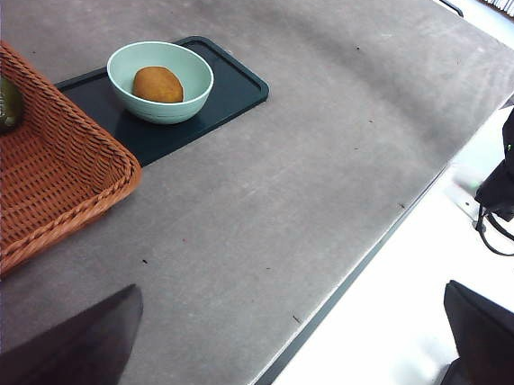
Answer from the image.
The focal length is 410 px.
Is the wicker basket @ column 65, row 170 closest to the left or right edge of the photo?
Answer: left
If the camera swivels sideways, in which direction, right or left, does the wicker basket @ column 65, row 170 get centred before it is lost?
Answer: left
